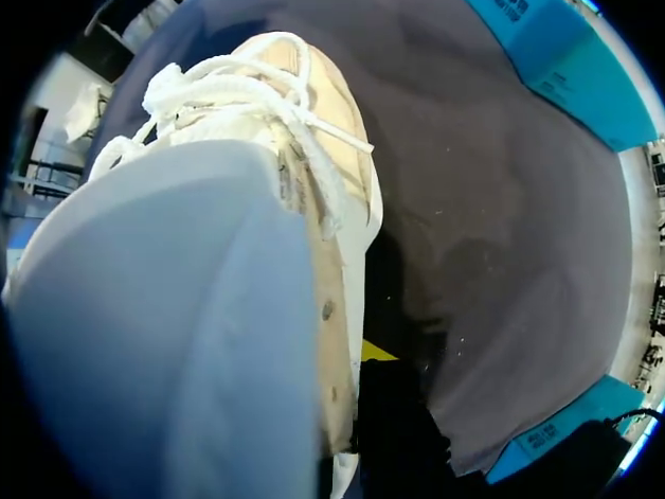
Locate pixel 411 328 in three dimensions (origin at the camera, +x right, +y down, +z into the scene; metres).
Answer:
(0.052, 0.053, 0.134)

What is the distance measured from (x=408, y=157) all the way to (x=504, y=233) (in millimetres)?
91

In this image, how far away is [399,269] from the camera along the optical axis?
135mm

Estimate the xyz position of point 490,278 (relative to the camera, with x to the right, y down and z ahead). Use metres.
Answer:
(0.113, 0.020, 0.129)

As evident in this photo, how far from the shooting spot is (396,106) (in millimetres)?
135

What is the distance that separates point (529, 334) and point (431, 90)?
22.2 centimetres

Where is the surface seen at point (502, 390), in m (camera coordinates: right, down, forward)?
(0.151, 0.127, 0.126)

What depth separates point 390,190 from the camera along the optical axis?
5.32 inches

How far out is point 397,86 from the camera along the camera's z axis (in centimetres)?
13.4

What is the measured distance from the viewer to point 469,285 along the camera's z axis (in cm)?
13.1

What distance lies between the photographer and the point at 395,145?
135 mm

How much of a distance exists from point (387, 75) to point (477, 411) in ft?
0.98

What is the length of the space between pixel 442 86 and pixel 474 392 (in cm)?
25.8

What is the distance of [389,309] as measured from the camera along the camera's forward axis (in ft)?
0.44

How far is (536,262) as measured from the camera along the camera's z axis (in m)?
0.12

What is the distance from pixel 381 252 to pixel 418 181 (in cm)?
5.3

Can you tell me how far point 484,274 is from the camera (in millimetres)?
130

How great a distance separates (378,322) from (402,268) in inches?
1.50
